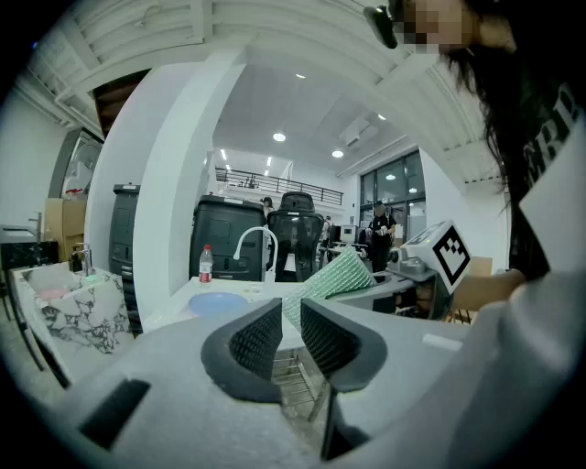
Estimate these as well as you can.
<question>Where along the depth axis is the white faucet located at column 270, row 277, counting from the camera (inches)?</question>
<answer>29.5 in</answer>
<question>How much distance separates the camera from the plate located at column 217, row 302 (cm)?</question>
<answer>55.6 cm</answer>
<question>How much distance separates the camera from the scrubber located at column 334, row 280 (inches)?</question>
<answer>6.3 in</answer>
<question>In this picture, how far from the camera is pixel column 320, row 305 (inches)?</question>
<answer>3.6 in</answer>
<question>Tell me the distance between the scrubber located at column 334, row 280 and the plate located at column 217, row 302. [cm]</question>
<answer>62.8 cm</answer>
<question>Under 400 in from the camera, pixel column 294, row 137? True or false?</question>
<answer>true</answer>
